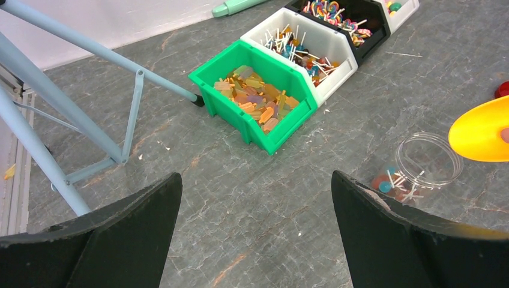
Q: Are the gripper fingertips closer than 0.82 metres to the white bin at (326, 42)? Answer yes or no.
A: Yes
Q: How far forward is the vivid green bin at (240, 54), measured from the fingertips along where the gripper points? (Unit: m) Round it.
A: 0.34 metres
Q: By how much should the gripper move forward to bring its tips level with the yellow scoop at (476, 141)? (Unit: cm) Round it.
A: 8 centimetres
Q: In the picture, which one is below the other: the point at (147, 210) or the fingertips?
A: The point at (147, 210)
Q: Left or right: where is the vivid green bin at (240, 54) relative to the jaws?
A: Left
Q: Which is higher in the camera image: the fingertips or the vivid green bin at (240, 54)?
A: The vivid green bin at (240, 54)
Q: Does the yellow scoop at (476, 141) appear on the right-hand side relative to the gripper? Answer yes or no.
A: Yes
